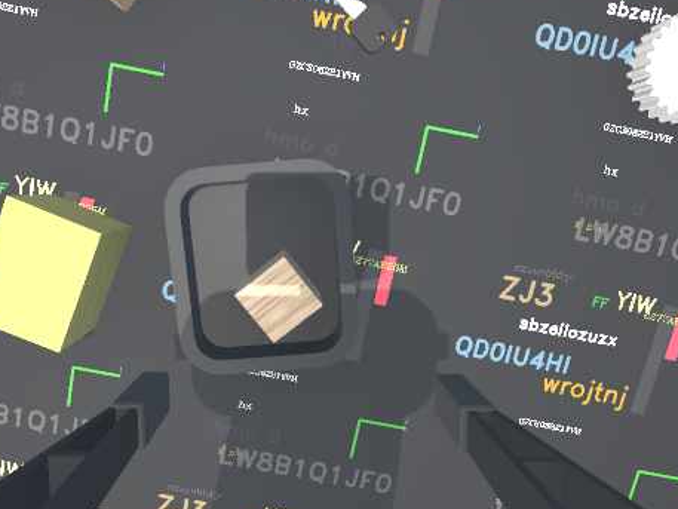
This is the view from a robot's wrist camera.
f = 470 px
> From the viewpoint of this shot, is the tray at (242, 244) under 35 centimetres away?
yes
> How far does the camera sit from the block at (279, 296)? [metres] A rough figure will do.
0.23 metres
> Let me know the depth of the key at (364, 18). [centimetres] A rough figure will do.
25 centimetres
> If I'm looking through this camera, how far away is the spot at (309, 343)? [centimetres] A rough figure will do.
26 centimetres
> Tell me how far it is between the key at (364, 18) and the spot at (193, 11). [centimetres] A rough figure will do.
9 centimetres
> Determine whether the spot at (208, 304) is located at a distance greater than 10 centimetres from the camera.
yes
